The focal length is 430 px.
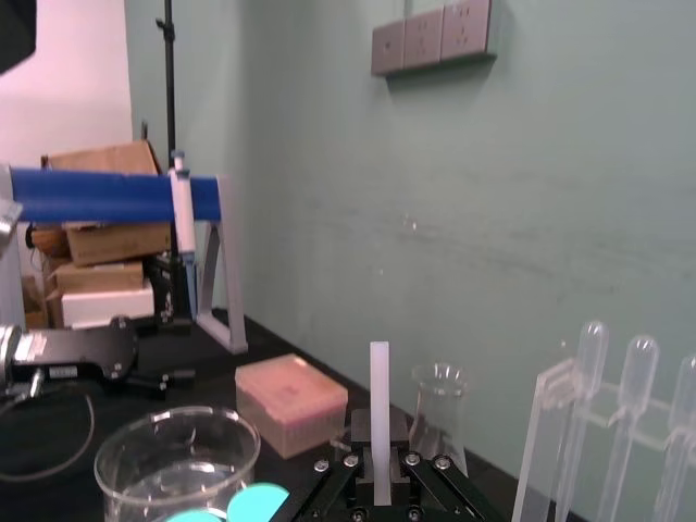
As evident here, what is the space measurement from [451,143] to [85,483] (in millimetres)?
702

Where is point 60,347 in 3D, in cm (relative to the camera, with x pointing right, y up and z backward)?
(-26.8, -7.3, -39.0)

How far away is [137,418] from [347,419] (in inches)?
9.83

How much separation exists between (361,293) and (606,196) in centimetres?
55.3

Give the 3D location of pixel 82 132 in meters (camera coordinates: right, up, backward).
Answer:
(-1.480, 0.744, -2.324)

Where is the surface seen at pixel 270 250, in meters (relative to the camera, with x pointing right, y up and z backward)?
(-0.250, 0.053, -1.309)

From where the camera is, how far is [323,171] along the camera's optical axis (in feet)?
3.47

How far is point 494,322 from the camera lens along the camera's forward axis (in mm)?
736

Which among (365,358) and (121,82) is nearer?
(365,358)

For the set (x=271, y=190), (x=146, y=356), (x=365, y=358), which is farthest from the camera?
(x=271, y=190)

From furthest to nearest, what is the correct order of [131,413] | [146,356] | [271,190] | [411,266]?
[271,190], [411,266], [146,356], [131,413]

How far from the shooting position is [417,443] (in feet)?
1.04

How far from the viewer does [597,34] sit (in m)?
0.56

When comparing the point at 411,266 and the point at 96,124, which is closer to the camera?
the point at 411,266

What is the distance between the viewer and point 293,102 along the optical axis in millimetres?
1123

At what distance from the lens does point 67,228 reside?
5.369ft

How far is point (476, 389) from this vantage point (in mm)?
782

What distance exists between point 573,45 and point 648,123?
0.15 meters

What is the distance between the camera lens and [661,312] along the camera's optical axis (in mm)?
544

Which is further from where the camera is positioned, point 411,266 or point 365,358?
point 365,358

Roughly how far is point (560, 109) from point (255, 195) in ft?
3.11

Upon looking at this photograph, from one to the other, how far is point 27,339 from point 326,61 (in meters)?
0.86

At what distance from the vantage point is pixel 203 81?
1541 mm
